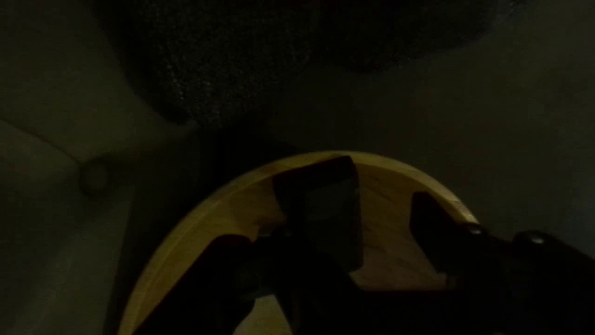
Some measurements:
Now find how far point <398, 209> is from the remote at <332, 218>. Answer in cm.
9.7 cm

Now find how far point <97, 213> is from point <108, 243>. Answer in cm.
2.0 cm

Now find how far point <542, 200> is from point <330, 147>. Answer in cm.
25.2 cm

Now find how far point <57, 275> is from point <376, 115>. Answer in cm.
25.8 cm

